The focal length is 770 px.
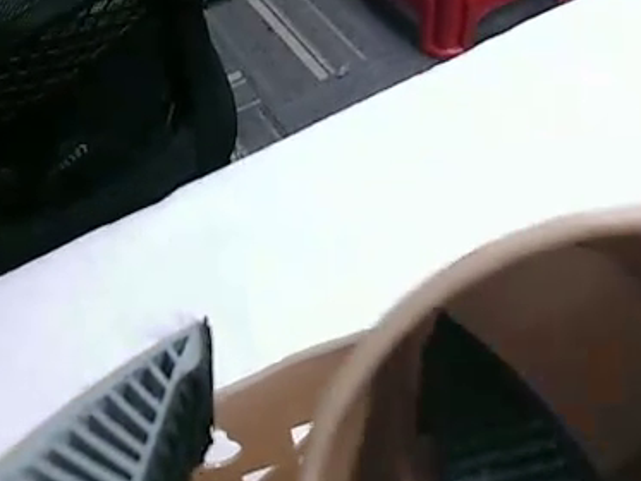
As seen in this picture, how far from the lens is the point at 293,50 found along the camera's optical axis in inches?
59.05

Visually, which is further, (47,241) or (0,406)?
(47,241)

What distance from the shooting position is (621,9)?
0.467m

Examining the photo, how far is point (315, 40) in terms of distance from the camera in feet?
4.967

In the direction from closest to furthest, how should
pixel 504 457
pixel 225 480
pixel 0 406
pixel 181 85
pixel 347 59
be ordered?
pixel 504 457 < pixel 225 480 < pixel 0 406 < pixel 181 85 < pixel 347 59

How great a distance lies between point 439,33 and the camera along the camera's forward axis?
146.6 centimetres

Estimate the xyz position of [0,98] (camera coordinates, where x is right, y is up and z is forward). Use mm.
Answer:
(-281, 124, 659)

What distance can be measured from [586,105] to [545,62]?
0.038 metres

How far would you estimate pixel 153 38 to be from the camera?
724 mm

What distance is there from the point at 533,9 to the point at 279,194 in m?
1.316

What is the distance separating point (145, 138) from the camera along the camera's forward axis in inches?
30.66

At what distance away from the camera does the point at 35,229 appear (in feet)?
2.521

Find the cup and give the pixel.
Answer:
(617, 351)

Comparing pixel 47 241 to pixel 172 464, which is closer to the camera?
pixel 172 464

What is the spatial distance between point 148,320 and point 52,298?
0.054 meters

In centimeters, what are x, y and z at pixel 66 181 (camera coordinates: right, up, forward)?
(-25.5, 5.9, 75.9)

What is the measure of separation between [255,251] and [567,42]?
22.1 centimetres

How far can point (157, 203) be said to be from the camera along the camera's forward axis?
41.5 cm
